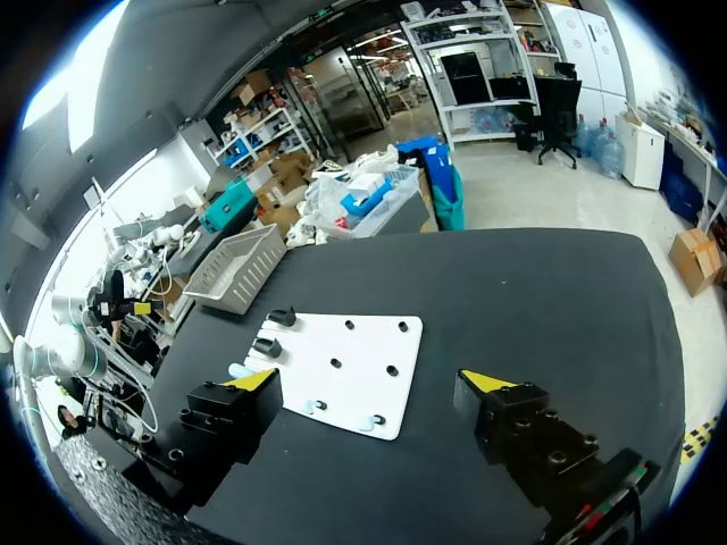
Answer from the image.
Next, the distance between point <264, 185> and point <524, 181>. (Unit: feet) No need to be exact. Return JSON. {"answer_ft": 10}
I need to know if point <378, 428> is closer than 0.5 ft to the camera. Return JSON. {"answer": false}
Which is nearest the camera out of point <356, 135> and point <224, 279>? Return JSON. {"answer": "point <224, 279>"}
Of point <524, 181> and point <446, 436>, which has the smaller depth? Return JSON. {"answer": "point <446, 436>"}
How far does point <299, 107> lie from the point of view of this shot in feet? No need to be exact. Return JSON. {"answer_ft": 8}
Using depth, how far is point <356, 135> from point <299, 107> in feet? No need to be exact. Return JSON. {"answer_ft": 8}
